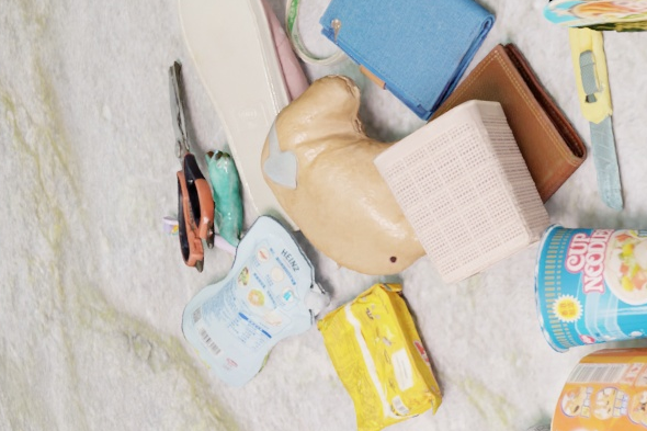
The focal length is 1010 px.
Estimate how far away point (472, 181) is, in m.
0.718
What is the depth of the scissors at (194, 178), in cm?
101.5
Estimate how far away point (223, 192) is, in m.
0.996
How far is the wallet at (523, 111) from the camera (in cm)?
80.9
